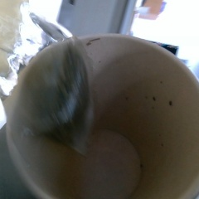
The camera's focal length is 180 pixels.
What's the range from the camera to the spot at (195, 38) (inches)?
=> Roughly 93.4 in.
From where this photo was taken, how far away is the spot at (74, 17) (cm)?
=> Roughly 190.0 cm.
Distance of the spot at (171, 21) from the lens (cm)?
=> Roughly 231.5 cm.
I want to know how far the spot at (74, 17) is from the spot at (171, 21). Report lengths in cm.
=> Roughly 124.0 cm.
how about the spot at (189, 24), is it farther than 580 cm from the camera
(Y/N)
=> N.
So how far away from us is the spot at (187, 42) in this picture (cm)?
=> Roughly 240.8 cm.
